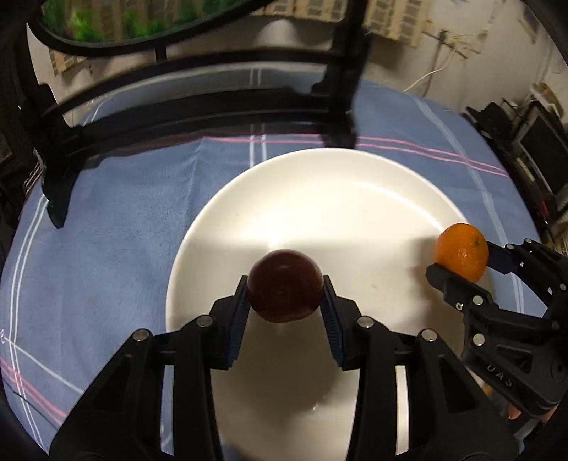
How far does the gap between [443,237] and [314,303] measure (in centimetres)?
10.4

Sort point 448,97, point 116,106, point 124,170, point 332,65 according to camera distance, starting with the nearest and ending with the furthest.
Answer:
point 332,65 → point 124,170 → point 116,106 → point 448,97

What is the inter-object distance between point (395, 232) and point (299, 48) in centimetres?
18.6

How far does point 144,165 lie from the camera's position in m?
0.194

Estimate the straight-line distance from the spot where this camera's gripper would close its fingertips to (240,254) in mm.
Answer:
38

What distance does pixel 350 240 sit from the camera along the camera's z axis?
0.551ft

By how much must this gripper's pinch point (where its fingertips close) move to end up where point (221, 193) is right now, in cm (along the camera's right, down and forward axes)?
(-4.3, -5.7, 1.6)

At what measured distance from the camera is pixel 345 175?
0.596 feet

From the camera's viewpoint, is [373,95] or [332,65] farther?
[373,95]

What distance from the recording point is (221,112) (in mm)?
189

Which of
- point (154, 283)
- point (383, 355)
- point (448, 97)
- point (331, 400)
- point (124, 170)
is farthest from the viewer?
point (448, 97)

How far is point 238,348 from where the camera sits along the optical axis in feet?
0.248

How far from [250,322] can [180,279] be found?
5.2 centimetres

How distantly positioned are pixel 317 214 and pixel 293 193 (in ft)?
0.083

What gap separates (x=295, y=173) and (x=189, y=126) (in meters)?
0.122

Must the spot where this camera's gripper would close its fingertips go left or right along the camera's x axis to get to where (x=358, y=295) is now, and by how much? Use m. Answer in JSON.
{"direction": "right", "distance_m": 0.054}

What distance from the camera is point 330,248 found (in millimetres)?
163

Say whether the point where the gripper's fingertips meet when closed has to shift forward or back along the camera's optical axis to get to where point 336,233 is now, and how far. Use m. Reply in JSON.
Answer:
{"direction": "forward", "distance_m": 0.039}

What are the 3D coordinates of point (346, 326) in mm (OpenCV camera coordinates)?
(24, 38, 74)

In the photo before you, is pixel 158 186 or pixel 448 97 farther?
pixel 448 97

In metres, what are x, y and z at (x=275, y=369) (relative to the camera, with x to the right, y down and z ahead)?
(-0.005, 0.091, 0.115)

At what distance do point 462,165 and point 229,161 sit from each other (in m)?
0.318

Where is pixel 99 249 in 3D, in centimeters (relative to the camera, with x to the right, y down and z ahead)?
(-16.6, 2.2, 14.2)

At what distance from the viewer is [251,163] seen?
0.208 m

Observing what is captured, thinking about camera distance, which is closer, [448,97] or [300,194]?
[300,194]

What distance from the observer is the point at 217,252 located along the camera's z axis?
0.460 feet

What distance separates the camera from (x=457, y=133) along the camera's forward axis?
27.9 centimetres
